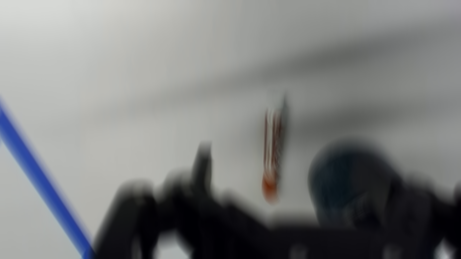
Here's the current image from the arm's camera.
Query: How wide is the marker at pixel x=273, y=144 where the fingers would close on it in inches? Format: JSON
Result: {"estimate_in": 0.8}
